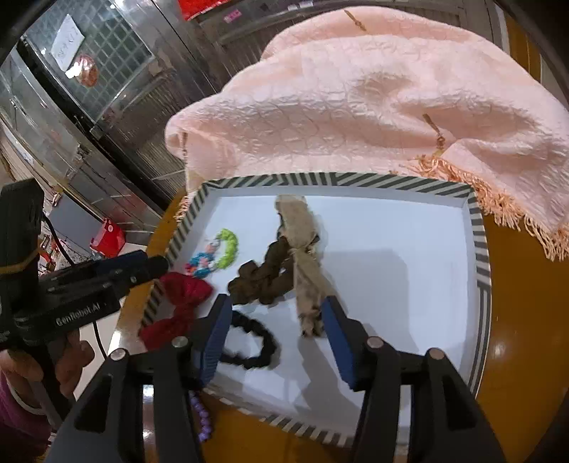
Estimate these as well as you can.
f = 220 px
Input: Taking 0.1 meters as the threshold, is the red bow at (180,303) beyond it from the camera? Return a boolean.
Output: True
Input: Report the point-to-point distance between the pink fringed cloth at (373,100) and the brown scrunchie at (263,274). Report lengths in metres. Roughly is fine. Number only.
Output: 0.23
Input: Please give distance of the black scrunchie at (254,342) from the leopard-print bow at (302,235). Report lengths in metres. Roughly is fine. Number only.
Output: 0.11
Input: How far apart, point to point, are pixel (399,93) and the red bow at (180,303) in metres? Roughly is fine. Number only.
Output: 0.36
Input: The black scrunchie at (254,342) — depth in metres? Roughly is fine. Number only.
Output: 0.19
